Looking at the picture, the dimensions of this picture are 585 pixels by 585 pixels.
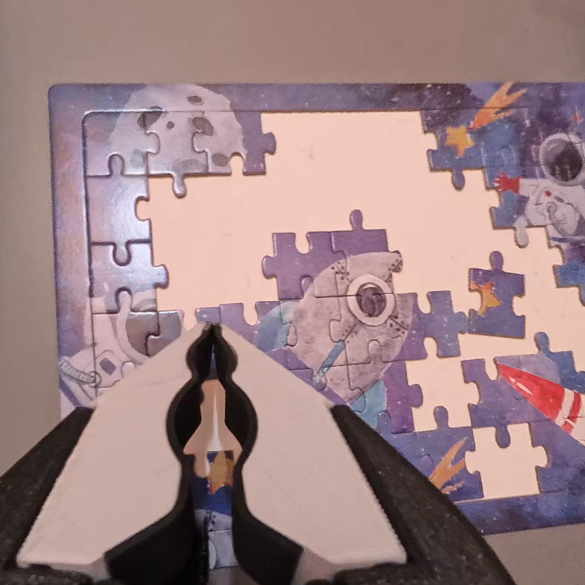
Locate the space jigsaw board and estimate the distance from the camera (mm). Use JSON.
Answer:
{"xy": [70, 207], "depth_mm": 174}

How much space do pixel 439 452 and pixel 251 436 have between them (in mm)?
125

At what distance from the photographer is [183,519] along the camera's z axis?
62mm

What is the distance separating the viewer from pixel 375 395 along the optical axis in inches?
7.25

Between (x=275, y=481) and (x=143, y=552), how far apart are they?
26mm

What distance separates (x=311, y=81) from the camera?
225 mm

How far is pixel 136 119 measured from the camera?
19.5cm

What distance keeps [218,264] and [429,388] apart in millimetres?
110

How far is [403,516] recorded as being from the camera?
0.227 feet

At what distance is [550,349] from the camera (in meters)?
0.215

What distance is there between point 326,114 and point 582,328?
159mm

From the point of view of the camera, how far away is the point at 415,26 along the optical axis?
0.820 ft

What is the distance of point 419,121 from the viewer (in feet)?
0.770

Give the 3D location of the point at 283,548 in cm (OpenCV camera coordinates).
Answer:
(-0.1, 4.3, 6.2)

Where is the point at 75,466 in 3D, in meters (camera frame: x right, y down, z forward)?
(-0.042, 0.033, 0.068)
